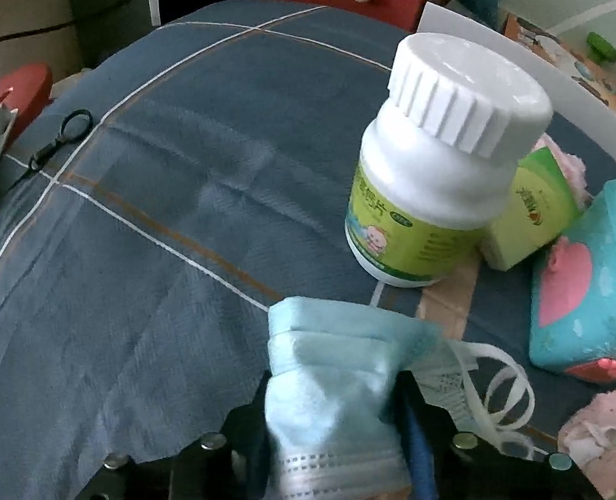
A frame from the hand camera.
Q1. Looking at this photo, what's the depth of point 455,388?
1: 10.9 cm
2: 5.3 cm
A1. 1: 10.9 cm

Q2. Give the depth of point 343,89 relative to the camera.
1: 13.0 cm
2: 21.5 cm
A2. 2: 21.5 cm

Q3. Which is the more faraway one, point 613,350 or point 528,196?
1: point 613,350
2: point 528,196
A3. 2: point 528,196

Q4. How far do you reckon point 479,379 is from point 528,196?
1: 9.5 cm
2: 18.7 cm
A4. 1: 9.5 cm

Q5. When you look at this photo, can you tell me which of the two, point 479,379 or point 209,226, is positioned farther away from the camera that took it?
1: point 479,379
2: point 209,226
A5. 2: point 209,226

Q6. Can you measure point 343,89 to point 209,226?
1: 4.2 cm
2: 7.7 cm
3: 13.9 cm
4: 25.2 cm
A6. 3: 13.9 cm

